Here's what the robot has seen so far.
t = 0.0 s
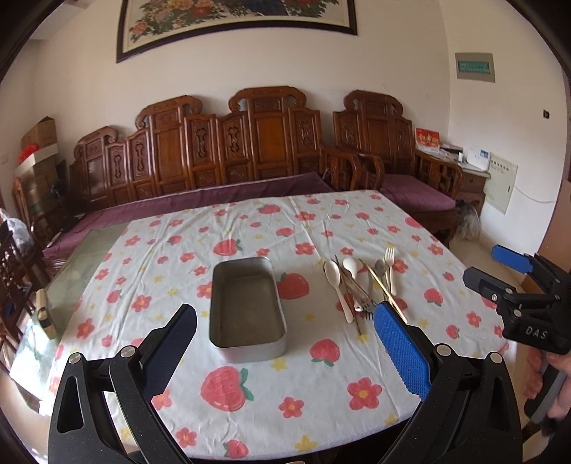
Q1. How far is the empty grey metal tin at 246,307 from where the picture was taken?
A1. about 41.2 cm

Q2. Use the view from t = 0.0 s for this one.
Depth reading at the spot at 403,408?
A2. about 22.2 cm

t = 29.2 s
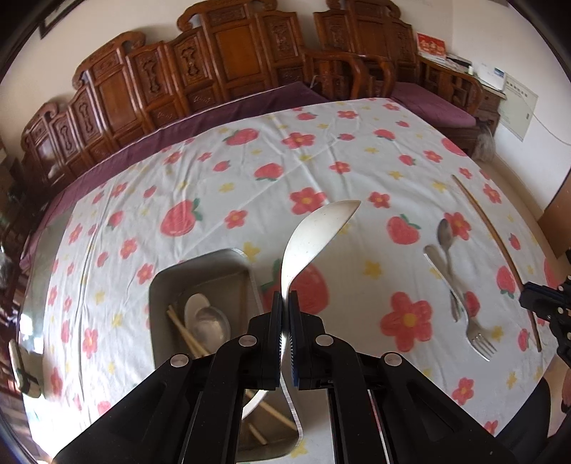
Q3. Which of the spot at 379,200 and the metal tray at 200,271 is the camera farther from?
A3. the spot at 379,200

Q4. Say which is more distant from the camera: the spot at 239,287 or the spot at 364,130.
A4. the spot at 364,130

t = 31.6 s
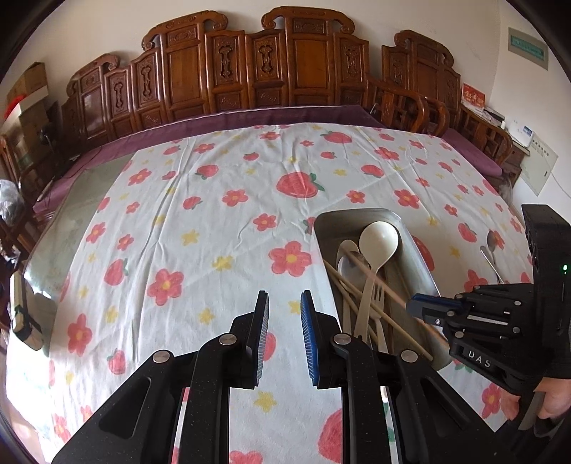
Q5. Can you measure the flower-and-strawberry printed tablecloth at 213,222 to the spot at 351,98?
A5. about 117.9 cm

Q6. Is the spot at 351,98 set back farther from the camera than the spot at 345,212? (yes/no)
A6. yes

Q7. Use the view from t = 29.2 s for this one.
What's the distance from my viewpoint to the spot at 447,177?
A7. about 32.0 cm

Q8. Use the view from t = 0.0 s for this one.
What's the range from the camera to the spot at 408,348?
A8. about 7.4 cm

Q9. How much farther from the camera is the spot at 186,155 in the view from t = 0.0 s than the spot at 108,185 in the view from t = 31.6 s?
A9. 86.2 cm

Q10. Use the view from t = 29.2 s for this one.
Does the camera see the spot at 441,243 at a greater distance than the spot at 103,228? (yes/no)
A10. no

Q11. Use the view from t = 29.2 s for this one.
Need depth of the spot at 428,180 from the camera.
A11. about 31.9 cm

